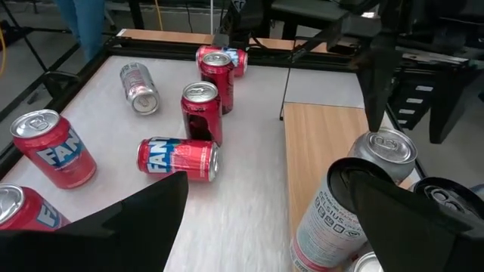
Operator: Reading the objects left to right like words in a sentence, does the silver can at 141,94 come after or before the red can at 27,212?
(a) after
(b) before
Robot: a
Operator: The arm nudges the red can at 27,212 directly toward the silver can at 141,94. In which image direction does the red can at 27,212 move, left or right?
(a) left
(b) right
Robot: b
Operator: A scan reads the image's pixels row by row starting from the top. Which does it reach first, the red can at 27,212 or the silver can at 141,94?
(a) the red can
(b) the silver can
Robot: b
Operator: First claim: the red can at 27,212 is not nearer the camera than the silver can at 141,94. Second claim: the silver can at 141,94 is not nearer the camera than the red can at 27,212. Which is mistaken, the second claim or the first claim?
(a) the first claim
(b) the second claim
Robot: a
